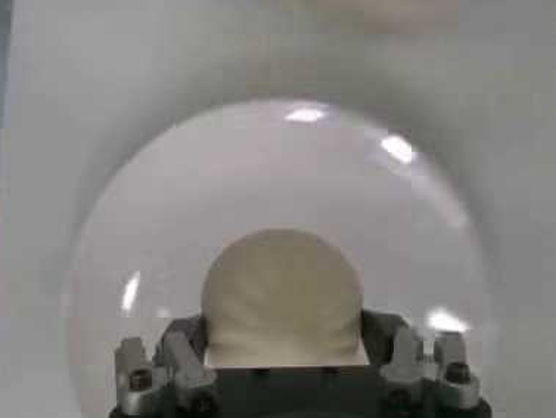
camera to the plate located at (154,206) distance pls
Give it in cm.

About 35.6 centimeters

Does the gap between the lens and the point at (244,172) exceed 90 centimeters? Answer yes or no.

No

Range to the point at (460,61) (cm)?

About 39.8 centimeters

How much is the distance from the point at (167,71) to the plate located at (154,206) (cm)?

About 10.5 centimeters

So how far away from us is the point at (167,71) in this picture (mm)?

About 376 millimeters

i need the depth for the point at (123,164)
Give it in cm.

About 37.0 centimeters

